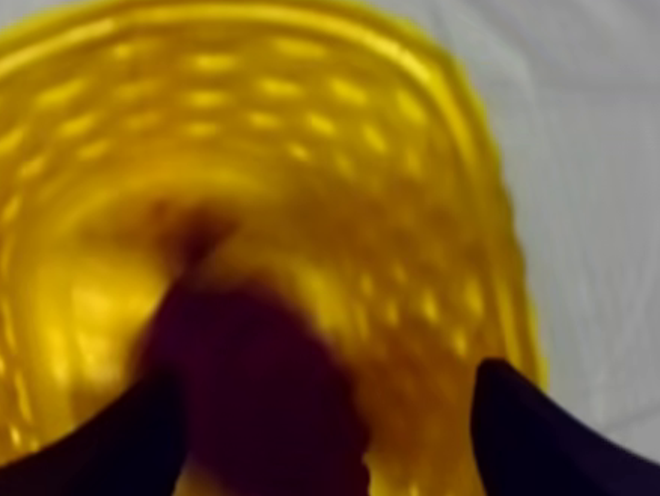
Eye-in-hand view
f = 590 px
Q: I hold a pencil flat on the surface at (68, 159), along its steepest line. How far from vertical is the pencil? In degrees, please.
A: 10
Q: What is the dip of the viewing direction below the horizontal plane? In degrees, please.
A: 76
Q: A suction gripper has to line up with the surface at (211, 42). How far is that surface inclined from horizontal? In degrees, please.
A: 85
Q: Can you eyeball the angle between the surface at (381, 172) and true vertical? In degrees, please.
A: 16
